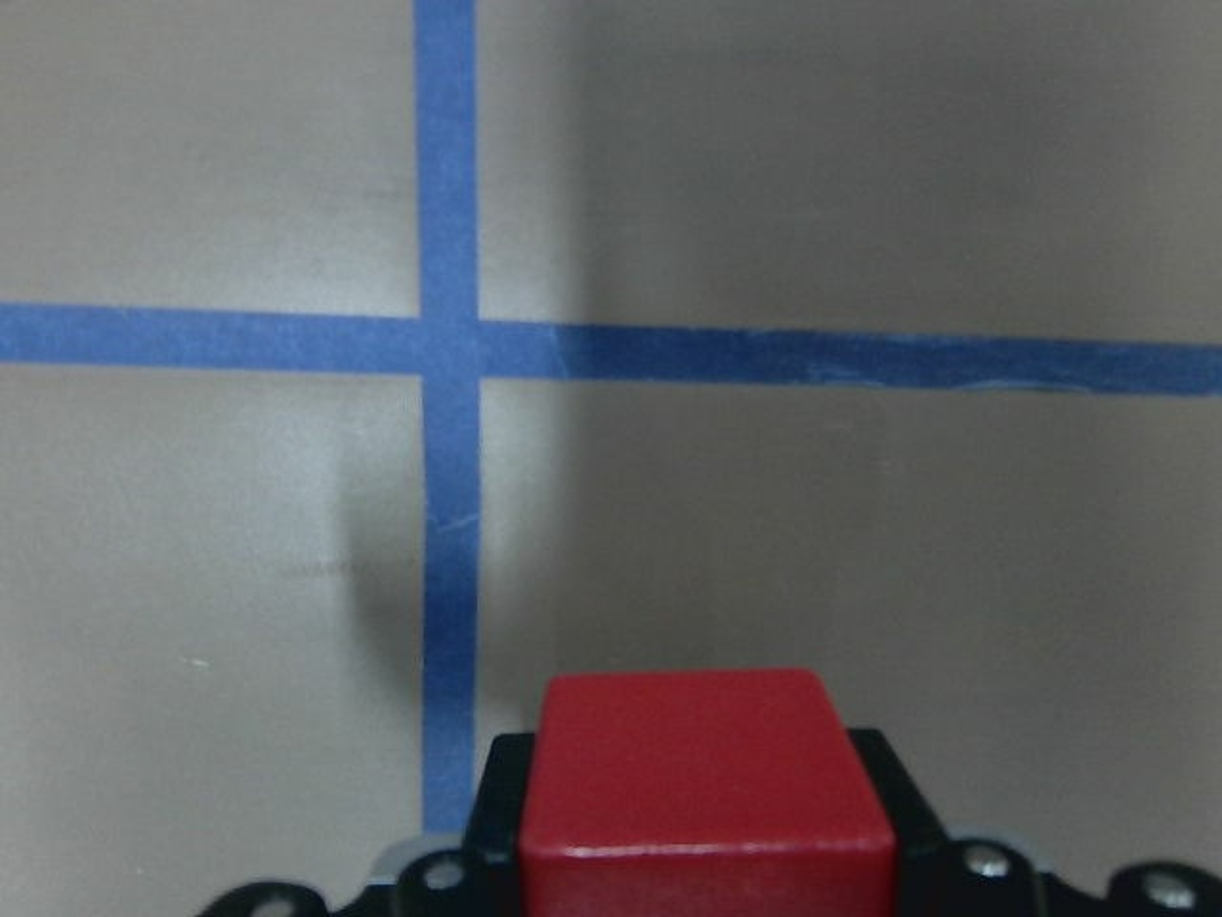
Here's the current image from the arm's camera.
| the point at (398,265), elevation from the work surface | 0.0 inches. |
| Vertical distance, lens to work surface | 6.8 inches. |
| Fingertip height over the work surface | 1.1 inches. |
